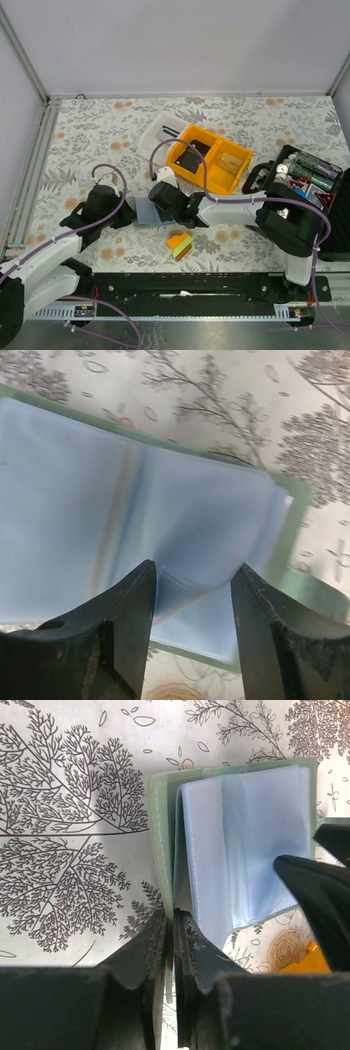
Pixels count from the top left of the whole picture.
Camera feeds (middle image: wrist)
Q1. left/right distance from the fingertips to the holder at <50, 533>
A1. Something like 6.8 cm to the left.

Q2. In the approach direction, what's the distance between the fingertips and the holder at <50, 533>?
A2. That'd be 1.3 cm.

